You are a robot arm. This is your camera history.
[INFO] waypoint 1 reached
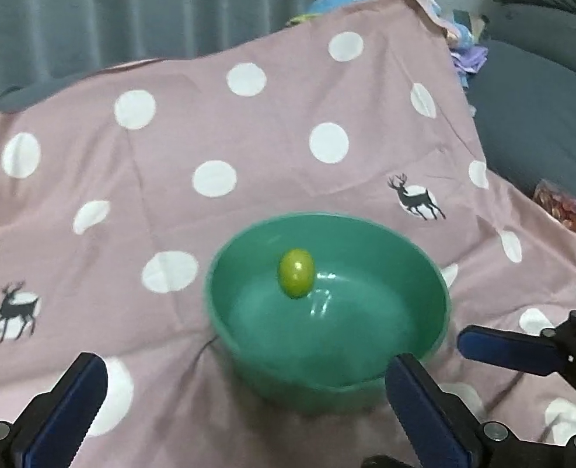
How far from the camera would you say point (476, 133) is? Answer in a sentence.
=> The estimated depth of point (476, 133) from the camera is 611 mm.
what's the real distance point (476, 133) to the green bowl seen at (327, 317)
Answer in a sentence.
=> As the crow flies, point (476, 133) to the green bowl seen at (327, 317) is 501 mm.
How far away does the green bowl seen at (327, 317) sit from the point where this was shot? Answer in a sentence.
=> The distance from the camera to the green bowl seen at (327, 317) is 352 mm.
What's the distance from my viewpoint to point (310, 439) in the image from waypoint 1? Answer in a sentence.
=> In camera coordinates, point (310, 439) in the image from waypoint 1 has a depth of 245 mm.
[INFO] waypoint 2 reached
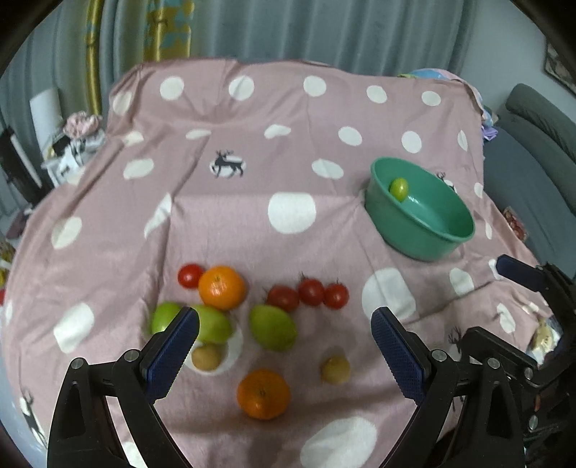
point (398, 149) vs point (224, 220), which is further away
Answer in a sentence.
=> Of point (398, 149) and point (224, 220), the more remote from the camera is point (398, 149).
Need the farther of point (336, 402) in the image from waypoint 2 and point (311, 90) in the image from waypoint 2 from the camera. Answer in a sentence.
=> From the camera's viewpoint, the farther of point (336, 402) in the image from waypoint 2 and point (311, 90) in the image from waypoint 2 is point (311, 90) in the image from waypoint 2.
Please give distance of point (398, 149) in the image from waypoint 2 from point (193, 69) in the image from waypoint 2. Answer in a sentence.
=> distance from point (398, 149) in the image from waypoint 2 to point (193, 69) in the image from waypoint 2 is roughly 602 mm
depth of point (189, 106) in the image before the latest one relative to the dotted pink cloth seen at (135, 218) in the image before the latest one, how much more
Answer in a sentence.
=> Depth-wise, point (189, 106) in the image before the latest one exceeds the dotted pink cloth seen at (135, 218) in the image before the latest one by 85 mm.
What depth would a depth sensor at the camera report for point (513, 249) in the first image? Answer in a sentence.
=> The range from the camera to point (513, 249) in the first image is 485 mm.
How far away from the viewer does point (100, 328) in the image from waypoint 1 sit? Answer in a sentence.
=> In camera coordinates, point (100, 328) in the image from waypoint 1 has a depth of 321 mm.
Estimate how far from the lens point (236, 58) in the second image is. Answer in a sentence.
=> Point (236, 58) in the second image appears at a camera distance of 437 mm.
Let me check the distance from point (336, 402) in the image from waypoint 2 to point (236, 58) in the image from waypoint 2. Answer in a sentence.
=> The estimated distance from point (236, 58) in the image from waypoint 2 to point (336, 402) in the image from waypoint 2 is 736 mm.
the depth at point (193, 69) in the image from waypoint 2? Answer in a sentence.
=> The depth of point (193, 69) in the image from waypoint 2 is 399 mm.
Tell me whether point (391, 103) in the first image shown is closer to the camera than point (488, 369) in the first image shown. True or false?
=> False.
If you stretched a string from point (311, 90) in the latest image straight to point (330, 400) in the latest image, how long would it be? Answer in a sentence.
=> A straight line from point (311, 90) in the latest image to point (330, 400) in the latest image would be 653 mm long.
